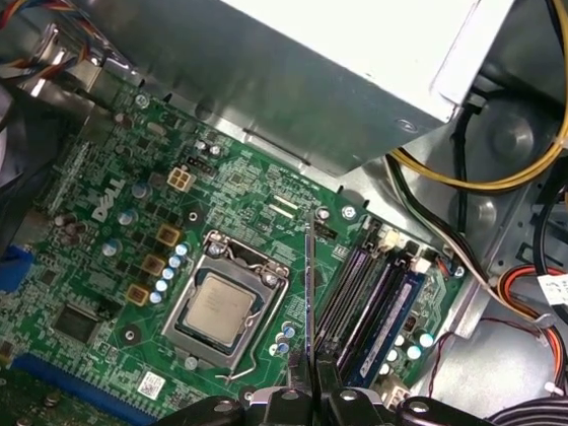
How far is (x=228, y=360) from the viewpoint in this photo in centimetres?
22.2

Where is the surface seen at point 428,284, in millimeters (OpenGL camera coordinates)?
(83, -41, -231)

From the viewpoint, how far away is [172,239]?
220mm

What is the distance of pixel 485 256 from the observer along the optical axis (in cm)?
24.3

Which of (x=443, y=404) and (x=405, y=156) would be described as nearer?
(x=443, y=404)

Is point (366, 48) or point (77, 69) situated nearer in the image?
point (366, 48)

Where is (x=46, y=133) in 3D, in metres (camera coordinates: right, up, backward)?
(-0.097, 0.032, -0.162)

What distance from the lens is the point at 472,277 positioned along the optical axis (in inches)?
9.49

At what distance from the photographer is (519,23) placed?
0.611ft

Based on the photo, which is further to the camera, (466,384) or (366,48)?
(466,384)

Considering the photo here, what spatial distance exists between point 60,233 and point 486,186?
8.82 inches

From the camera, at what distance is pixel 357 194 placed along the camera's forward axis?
0.24m

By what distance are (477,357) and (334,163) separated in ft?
0.52

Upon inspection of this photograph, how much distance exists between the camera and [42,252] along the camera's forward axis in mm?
223

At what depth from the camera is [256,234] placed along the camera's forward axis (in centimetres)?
22.8

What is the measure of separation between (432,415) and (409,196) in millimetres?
145

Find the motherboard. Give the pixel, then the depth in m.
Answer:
(117, 225), 0.226 m

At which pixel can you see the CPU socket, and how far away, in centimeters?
(226, 307), 22.2 centimeters
